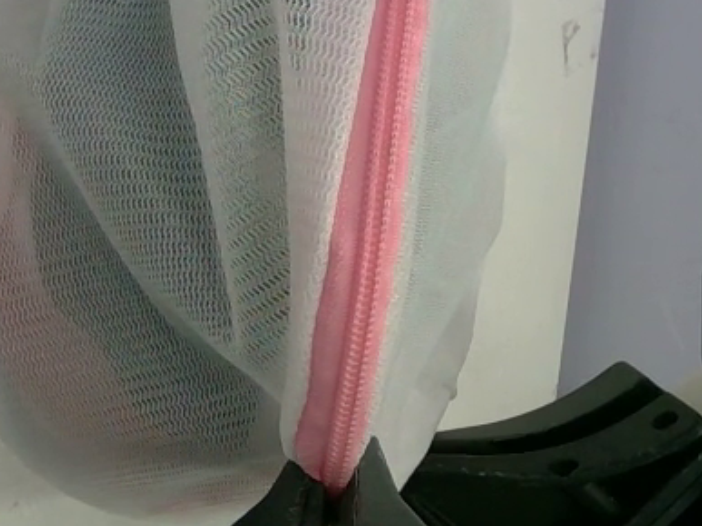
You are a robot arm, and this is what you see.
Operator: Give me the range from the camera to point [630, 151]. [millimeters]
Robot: Point [630, 151] sits about 708 mm away.
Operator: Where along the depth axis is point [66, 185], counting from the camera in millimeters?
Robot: About 152 mm from the camera.
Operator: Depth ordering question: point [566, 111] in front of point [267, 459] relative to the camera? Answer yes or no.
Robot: No.
